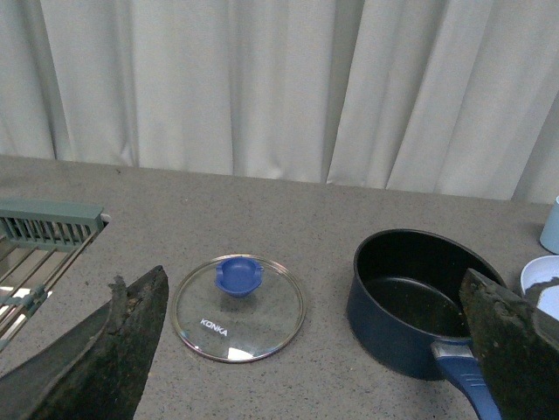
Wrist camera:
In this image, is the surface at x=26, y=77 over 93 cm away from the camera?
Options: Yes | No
No
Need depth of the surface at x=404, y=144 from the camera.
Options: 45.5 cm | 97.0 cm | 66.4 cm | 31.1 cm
66.4 cm
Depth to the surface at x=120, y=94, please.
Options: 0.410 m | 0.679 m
0.679 m
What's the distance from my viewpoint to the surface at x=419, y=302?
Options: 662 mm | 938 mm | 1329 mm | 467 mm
467 mm
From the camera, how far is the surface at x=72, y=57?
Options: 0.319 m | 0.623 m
0.623 m
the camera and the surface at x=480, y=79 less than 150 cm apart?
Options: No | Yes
Yes
